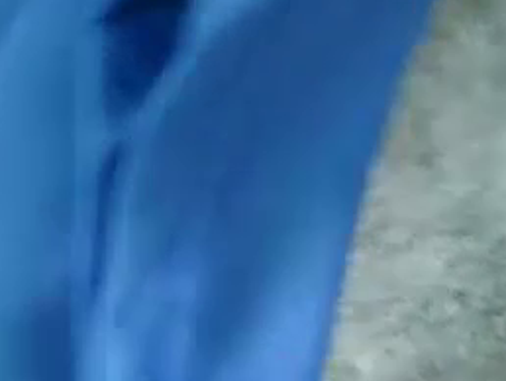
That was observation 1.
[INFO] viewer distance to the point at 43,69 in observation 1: 13.0 centimetres.
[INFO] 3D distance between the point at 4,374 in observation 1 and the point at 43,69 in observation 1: 5.1 centimetres.
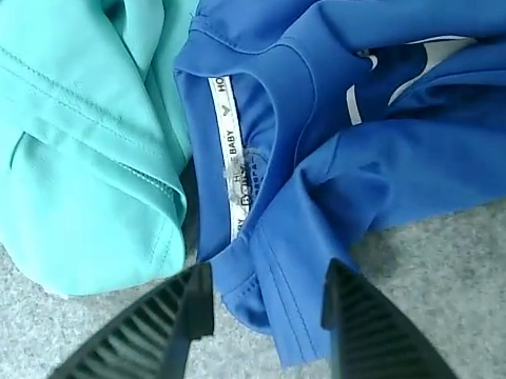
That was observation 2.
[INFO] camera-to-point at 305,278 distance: 19.1 centimetres.
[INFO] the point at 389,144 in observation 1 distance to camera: 14.8 centimetres.
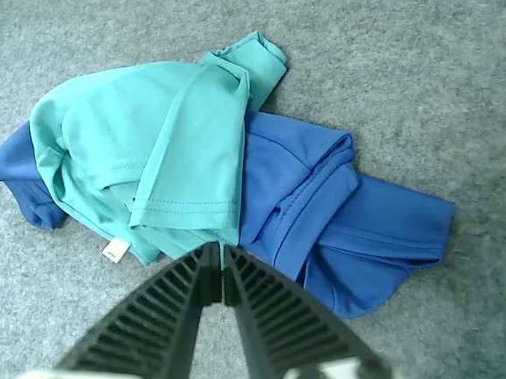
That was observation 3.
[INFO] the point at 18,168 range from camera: 30.9 centimetres.
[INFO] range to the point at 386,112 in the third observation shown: 27.7 centimetres.
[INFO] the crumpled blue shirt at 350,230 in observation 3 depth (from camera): 24.6 centimetres.
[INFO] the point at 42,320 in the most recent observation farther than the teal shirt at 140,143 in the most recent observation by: 4.1 centimetres.
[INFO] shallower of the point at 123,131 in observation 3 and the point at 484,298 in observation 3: The point at 484,298 in observation 3.
